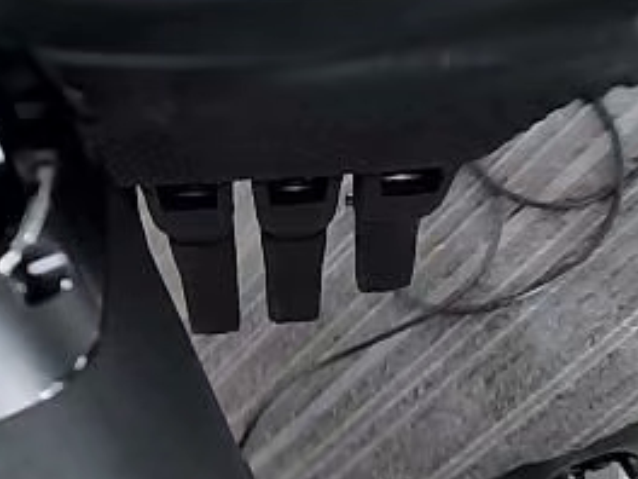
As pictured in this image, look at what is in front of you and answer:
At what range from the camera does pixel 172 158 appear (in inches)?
3.02

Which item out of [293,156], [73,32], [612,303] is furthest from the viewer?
[612,303]

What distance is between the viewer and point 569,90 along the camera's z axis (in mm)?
71

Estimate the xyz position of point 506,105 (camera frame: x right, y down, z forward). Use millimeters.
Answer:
(16, -11, 72)

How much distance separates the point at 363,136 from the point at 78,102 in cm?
2.7

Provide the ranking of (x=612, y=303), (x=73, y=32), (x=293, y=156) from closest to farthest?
(x=73, y=32) → (x=293, y=156) → (x=612, y=303)

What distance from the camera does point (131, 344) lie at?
71 millimetres

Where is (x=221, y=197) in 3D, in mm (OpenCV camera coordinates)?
(-16, -7, 119)

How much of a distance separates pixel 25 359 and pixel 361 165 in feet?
0.136

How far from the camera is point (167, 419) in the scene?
7.4 centimetres

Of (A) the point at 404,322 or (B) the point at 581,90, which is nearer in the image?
(B) the point at 581,90

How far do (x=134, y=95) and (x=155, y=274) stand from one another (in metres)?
0.022

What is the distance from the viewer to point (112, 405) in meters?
0.067

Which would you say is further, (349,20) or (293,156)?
(293,156)

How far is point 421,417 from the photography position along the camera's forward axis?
60.1 centimetres

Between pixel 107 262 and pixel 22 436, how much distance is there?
1.8cm

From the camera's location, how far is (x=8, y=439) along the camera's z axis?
0.200ft

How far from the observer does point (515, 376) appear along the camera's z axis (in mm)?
589

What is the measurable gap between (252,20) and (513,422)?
1.885 feet

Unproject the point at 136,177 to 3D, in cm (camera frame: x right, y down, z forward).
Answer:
(-2.0, -0.7, 8.0)

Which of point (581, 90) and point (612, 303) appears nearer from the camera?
point (581, 90)

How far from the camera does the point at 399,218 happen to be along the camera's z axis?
0.442 feet
